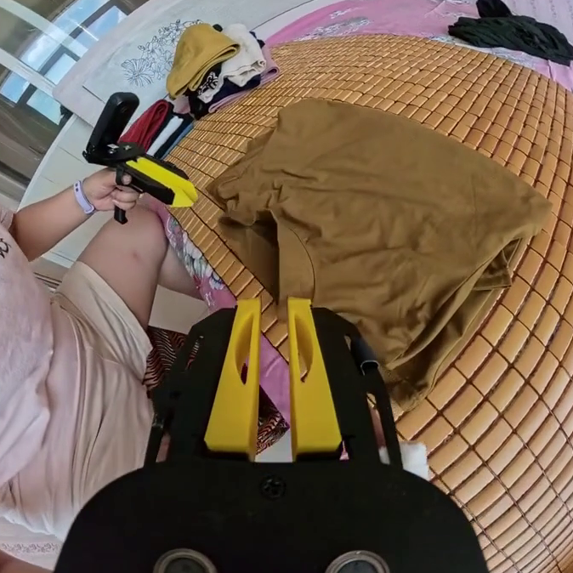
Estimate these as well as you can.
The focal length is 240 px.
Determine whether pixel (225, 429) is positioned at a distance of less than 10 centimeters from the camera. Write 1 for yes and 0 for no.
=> 1
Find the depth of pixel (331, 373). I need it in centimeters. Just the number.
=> 7.7
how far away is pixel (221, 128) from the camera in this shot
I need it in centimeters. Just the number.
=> 49.6
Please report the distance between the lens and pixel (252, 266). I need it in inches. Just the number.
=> 11.5
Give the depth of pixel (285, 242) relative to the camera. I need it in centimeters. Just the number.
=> 28.0
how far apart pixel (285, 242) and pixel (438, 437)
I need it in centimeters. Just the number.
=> 25.3
